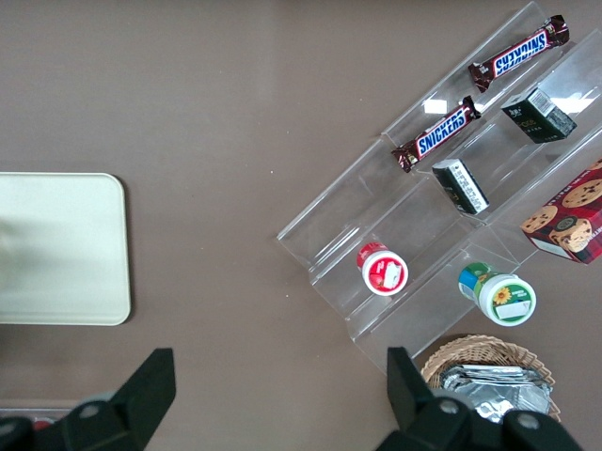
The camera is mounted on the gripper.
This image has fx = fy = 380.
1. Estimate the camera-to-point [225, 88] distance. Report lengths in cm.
About 57.3 centimetres.
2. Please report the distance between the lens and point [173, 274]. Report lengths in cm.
About 61.7 centimetres.
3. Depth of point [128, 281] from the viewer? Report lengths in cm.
About 61.8 centimetres.
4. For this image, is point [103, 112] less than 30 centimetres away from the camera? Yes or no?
No.
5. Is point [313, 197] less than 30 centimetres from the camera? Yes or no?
No.
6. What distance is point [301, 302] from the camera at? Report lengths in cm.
About 61.8 centimetres.
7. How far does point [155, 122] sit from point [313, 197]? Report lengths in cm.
About 27.2 centimetres.
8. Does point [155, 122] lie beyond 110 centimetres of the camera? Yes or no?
No.
